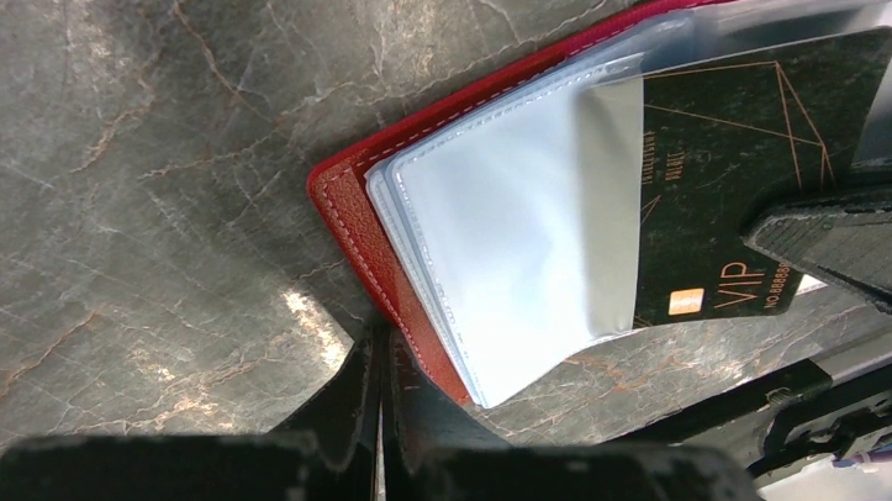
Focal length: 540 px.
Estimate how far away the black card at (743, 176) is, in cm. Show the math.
Physical size ≈ 4.2 cm
Edge pixels: (643, 172), (843, 180)
Size in the image = √((843 − 643)² + (180 − 172)²) = 200 px
Depth = focal length × physical size ÷ size in the image = 540 × 4.2 ÷ 200 = 11.3 cm
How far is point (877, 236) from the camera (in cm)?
11.0
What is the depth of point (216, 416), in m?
0.156
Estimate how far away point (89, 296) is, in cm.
11.7
